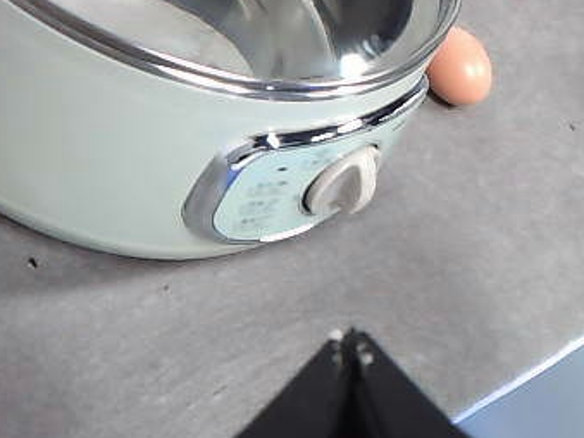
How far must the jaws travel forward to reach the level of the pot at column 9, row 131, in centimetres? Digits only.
16.5
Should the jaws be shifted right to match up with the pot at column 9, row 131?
No
